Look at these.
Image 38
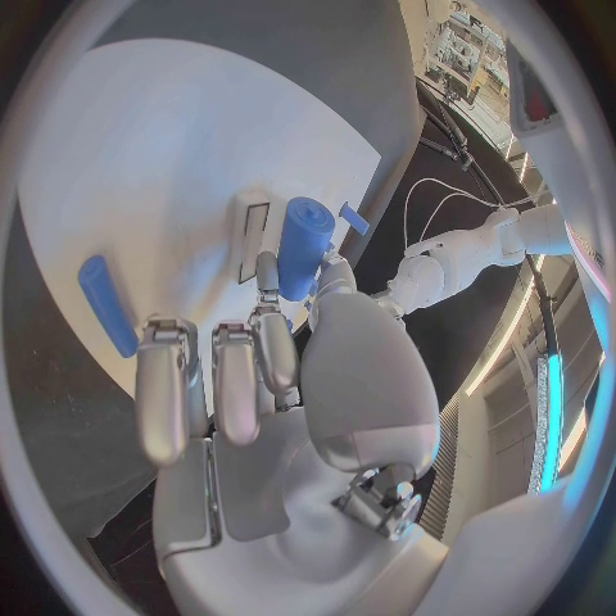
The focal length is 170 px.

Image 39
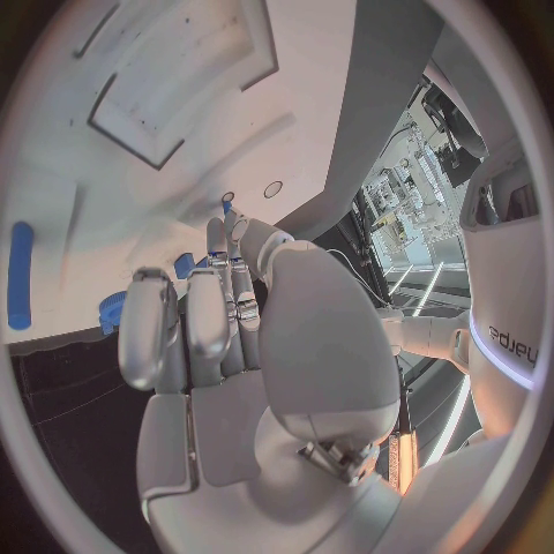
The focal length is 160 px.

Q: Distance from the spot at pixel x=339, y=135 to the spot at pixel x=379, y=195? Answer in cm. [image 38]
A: Straight line: 30.4 cm.
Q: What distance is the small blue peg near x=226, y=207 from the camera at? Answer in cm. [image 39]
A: 12.5 cm or so.
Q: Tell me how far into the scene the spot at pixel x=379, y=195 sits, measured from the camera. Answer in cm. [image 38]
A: I'd say 37.8 cm.
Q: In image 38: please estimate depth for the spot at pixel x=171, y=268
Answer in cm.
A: The depth is 8.5 cm.
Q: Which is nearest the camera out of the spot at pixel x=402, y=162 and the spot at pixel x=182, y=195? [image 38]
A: The spot at pixel x=182, y=195 is nearer.
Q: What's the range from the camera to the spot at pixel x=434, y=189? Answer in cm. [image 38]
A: Maybe 47.2 cm.
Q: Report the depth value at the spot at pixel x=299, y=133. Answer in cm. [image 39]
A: 10.8 cm or so.
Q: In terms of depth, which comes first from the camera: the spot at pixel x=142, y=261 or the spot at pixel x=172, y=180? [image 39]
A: The spot at pixel x=172, y=180 is nearer the lens.
